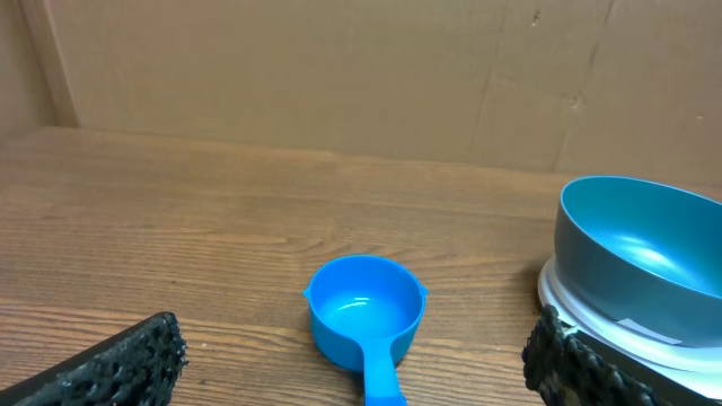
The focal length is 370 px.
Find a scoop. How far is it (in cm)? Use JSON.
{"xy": [364, 293], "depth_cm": 31.3}
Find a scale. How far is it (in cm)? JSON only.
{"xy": [690, 365], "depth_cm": 25.6}
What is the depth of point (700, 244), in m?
0.325
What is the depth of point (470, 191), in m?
0.528
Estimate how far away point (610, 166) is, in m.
0.613
